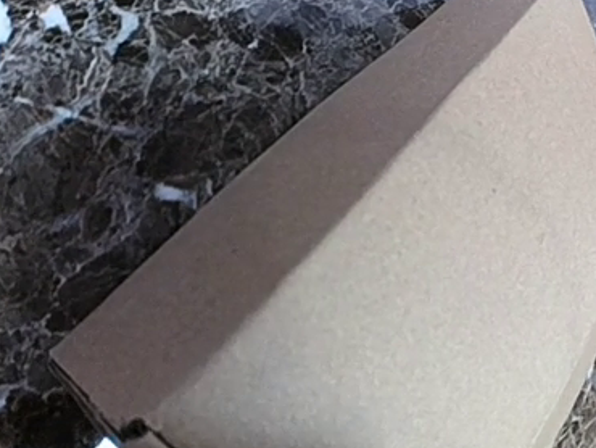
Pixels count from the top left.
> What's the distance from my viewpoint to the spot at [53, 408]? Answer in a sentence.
From the viewpoint of this photo, the spot at [53, 408] is 10.9 cm away.
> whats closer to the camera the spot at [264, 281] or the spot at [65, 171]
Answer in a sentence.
The nearer to the camera, of the spot at [264, 281] and the spot at [65, 171], is the spot at [264, 281].
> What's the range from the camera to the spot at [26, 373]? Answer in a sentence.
The camera sees the spot at [26, 373] at a depth of 10.6 cm.
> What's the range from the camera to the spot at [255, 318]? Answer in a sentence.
The depth of the spot at [255, 318] is 7.9 cm.
